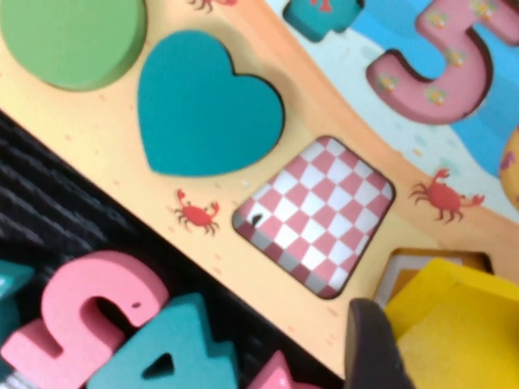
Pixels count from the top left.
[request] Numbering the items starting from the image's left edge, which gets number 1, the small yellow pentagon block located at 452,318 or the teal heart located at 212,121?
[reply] The teal heart.
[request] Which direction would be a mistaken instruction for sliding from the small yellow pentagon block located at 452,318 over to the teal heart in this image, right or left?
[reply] Right.
